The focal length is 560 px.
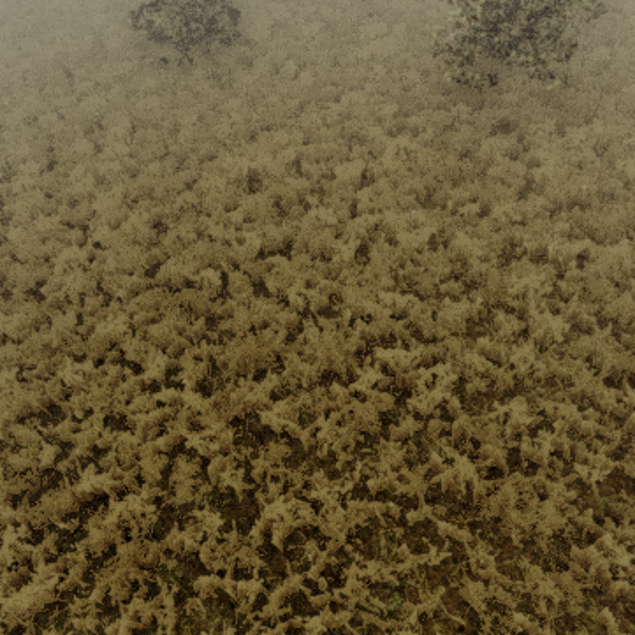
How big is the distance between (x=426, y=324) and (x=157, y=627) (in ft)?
18.0

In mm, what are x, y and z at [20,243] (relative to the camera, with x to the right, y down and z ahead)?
(-6225, -1563, 11224)

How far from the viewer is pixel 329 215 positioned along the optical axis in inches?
414

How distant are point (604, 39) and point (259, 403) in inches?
522

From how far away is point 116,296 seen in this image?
407 inches

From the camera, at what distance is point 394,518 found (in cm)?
767

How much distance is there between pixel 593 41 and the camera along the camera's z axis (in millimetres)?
14278

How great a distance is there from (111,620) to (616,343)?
769cm

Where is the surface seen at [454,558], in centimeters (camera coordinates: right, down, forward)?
(159, 277, 734)

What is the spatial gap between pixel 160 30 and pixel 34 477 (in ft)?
42.6

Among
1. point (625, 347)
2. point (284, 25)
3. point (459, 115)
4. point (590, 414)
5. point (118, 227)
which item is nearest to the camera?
point (590, 414)

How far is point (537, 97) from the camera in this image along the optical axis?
13.4 meters

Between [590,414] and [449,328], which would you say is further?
[449,328]

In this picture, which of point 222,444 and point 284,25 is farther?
point 284,25

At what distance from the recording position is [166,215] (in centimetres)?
1161

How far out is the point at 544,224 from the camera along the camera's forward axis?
1013cm

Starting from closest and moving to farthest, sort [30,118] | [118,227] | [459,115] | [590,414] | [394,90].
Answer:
[590,414] → [118,227] → [459,115] → [394,90] → [30,118]

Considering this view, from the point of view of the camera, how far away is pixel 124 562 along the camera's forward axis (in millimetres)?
6899

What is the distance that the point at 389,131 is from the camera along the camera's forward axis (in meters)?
13.1

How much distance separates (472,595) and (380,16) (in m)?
16.5

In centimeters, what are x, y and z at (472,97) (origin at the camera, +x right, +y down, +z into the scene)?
(358, -515, 1274)

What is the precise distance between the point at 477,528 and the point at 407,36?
12572mm
